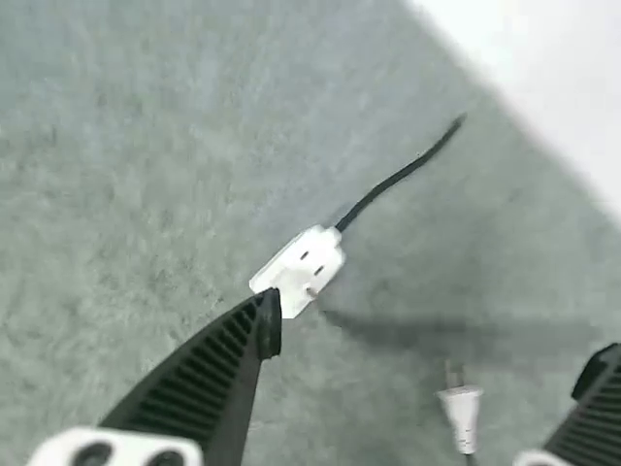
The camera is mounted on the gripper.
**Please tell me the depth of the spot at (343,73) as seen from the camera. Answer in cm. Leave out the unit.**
27.2

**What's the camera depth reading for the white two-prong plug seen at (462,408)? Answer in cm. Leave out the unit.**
27.6

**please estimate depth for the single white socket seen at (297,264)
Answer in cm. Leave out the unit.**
25.0

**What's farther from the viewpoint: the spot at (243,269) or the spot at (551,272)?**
spot at (551,272)

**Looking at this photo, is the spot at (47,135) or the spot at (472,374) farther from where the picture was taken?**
spot at (472,374)

